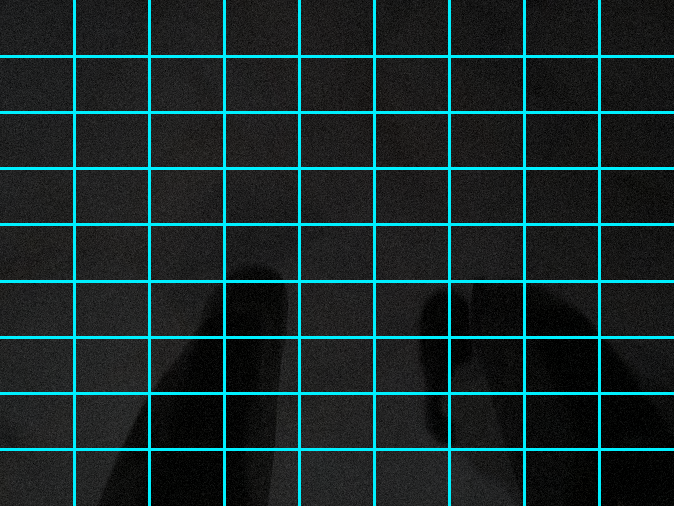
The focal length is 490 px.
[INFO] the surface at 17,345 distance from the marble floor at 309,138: 544 mm
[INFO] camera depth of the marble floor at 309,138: 691 mm
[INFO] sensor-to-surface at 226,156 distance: 702 mm
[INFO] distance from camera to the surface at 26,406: 717 mm
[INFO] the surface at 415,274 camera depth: 667 mm
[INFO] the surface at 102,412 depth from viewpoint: 704 mm
